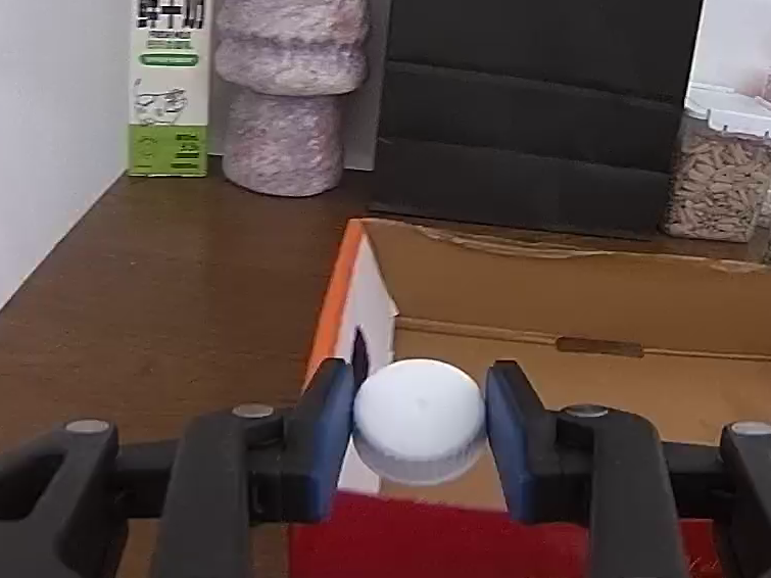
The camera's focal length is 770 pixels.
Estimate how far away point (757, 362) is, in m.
0.479
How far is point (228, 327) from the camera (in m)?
0.458
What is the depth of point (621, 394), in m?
0.433
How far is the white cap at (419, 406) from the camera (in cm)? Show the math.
Physical span: about 2.3 cm
Opposite edges: (419, 358), (419, 487)
Span in the image = 487 - 358 = 129 px
Distance from the camera = focal length * physical span / span in the image = 770 * 2.3 / 129 = 13.7 cm
